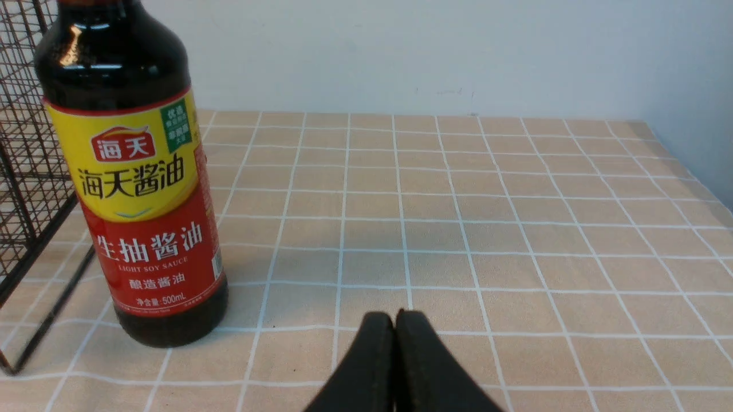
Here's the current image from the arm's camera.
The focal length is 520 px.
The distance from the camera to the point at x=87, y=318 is 321 millimeters.
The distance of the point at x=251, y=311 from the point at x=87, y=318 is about 98 millimeters.
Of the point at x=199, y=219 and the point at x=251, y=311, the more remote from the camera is the point at x=251, y=311.
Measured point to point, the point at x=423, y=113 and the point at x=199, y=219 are 363 millimeters apart.
